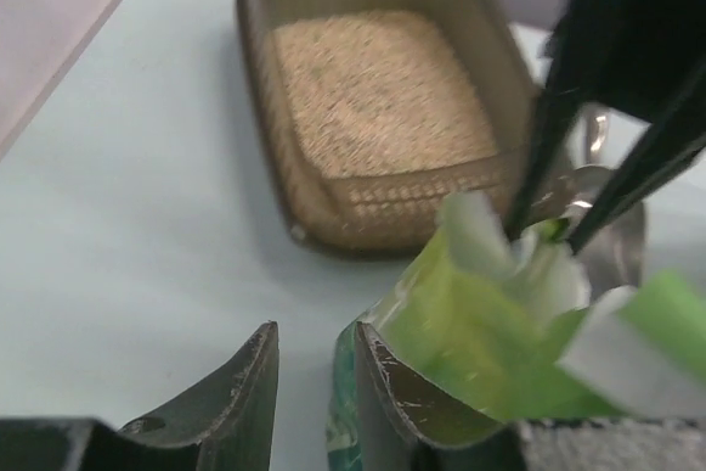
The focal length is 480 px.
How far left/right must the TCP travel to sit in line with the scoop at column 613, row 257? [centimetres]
Right by 27.3 centimeters.
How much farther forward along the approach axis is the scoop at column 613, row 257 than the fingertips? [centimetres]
20.8 centimeters.
